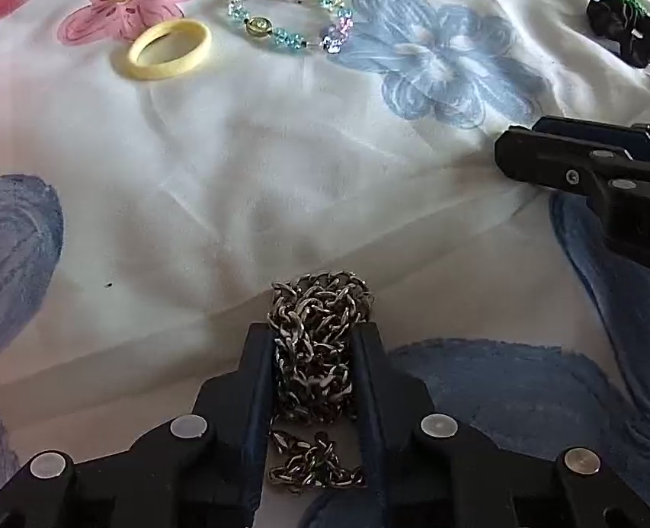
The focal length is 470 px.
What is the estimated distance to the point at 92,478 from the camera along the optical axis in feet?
0.22

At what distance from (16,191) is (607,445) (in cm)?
19.5

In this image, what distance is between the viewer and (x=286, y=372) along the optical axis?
115 mm

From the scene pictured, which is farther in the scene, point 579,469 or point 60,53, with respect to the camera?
point 60,53

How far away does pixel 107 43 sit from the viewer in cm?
18.7

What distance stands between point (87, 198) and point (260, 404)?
8.9 centimetres

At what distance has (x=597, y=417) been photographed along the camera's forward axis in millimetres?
107

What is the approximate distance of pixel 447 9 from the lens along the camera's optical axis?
0.22m

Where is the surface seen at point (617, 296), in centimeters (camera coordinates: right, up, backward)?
(9.3, -1.2, -12.9)

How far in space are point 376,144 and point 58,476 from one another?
0.14 m

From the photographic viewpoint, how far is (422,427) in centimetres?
8.1

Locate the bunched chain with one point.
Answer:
[318,353]

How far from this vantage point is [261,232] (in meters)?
0.14

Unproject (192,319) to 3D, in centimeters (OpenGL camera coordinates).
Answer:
(-3.5, -1.5, -12.1)

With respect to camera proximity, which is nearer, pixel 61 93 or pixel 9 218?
pixel 9 218

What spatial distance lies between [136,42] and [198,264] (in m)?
0.12

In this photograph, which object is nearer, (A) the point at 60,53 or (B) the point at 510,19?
(A) the point at 60,53

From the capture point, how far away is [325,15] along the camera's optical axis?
0.21 m
